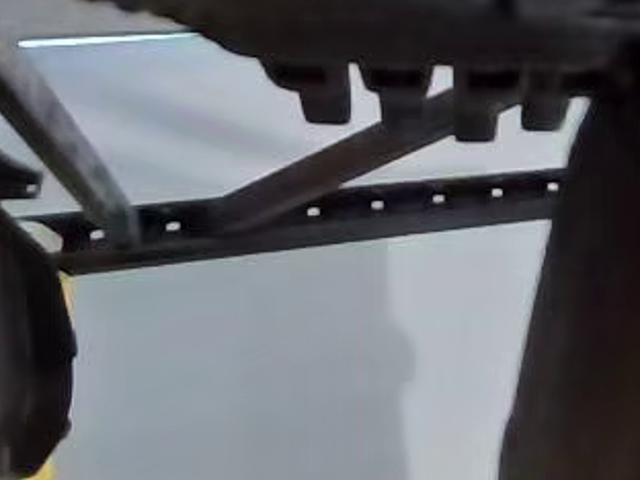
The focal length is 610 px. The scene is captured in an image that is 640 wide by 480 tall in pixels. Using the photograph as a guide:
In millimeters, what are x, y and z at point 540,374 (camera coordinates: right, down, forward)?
(21, 13, 58)

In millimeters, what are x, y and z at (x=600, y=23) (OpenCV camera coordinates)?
(25, -19, 50)

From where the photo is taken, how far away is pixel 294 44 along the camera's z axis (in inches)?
2.65

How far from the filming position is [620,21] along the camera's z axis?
49mm

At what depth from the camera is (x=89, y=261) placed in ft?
1.799

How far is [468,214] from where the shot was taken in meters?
0.541

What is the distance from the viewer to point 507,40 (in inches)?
2.27

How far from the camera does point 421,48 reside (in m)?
0.064

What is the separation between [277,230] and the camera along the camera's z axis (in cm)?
54.7

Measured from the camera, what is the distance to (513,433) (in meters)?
0.061

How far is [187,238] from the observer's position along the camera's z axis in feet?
1.763

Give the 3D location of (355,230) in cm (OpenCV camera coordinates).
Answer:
(3.2, -0.7, 55.0)
